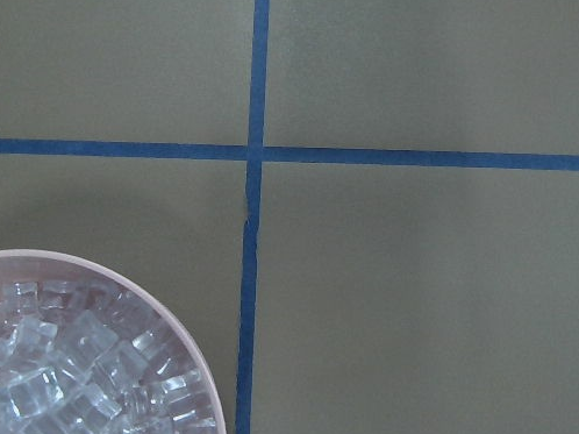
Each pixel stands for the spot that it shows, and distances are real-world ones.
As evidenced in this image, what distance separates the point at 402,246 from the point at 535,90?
0.136 metres

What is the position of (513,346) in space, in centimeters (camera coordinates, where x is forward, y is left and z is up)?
(34.4, -14.4, -8.3)

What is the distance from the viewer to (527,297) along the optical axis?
347 millimetres

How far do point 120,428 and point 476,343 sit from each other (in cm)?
22.2

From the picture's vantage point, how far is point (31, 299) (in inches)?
12.11

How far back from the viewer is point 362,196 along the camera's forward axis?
1.166 feet

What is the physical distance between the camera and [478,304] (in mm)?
347

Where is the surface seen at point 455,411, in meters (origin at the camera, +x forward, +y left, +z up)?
(0.341, -0.106, -0.125)

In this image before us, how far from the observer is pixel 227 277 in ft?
1.156

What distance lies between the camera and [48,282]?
1.017 feet

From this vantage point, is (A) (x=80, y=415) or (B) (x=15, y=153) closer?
(A) (x=80, y=415)

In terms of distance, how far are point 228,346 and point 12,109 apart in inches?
8.53

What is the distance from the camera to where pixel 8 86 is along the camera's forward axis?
369 millimetres

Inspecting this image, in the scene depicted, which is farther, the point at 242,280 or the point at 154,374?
the point at 242,280

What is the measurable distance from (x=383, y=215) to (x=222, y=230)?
0.106 metres

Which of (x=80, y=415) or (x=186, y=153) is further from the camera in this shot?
(x=186, y=153)

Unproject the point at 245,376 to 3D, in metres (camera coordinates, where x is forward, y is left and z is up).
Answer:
(0.346, 0.028, -0.103)

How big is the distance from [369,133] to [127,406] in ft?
0.733

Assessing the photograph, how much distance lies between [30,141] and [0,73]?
5.2 centimetres

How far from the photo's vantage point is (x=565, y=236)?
1.147 feet

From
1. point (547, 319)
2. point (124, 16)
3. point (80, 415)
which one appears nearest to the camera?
point (80, 415)

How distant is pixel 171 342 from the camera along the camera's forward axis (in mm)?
294

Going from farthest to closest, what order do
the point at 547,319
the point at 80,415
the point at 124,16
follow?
the point at 124,16, the point at 547,319, the point at 80,415
